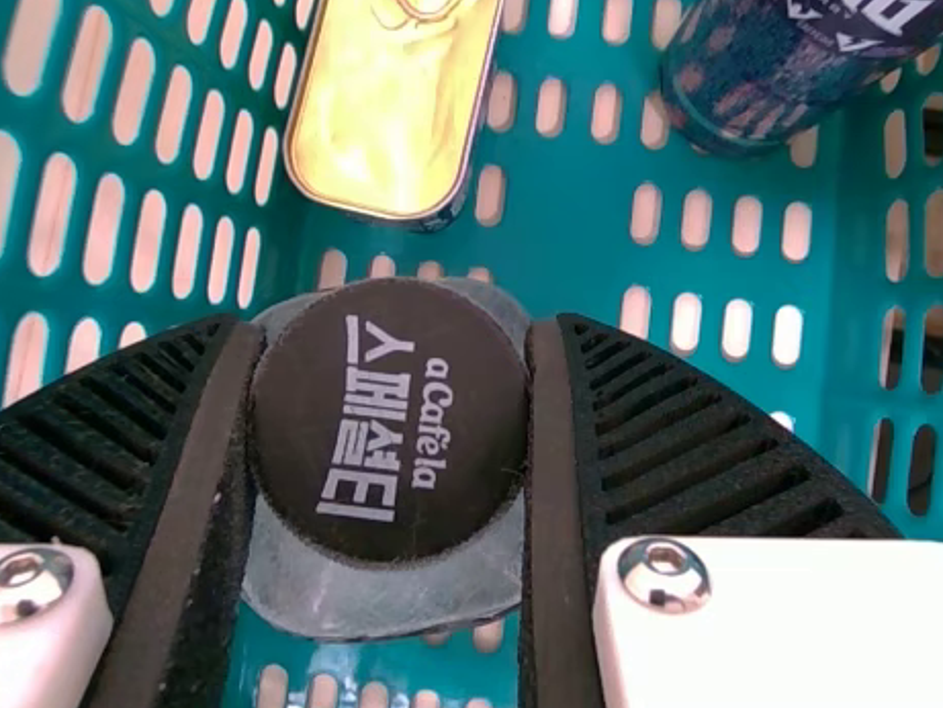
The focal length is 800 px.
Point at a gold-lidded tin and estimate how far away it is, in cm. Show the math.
Pixel: (403, 35)
Opposite edges: (311, 40), (487, 76)
Size in pixels = √((487 − 311)² + (76 − 40)²) = 180 px
Actual size ≈ 5.6 cm
Depth = focal length × actual size / size in pixels = 800 × 5.6 / 180 = 24.9 cm
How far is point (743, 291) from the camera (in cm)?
28.4
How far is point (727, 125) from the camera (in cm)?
25.6
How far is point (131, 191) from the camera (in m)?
0.192
